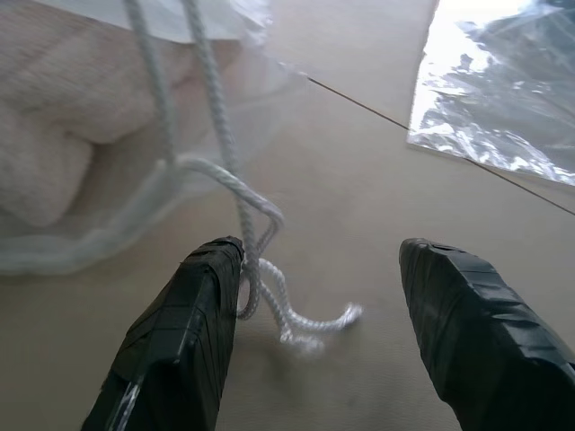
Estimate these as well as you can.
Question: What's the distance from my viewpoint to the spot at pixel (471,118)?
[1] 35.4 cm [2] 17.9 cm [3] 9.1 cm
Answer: [2] 17.9 cm

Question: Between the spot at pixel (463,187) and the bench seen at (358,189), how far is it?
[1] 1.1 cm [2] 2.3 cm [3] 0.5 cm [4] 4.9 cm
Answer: [4] 4.9 cm

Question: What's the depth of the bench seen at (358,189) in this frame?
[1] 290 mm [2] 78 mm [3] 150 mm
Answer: [3] 150 mm

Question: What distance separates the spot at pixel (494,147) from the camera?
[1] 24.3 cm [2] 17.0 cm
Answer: [2] 17.0 cm

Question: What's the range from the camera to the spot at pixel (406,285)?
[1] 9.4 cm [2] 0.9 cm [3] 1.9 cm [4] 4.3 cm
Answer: [1] 9.4 cm

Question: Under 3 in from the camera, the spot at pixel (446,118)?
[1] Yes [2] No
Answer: [2] No

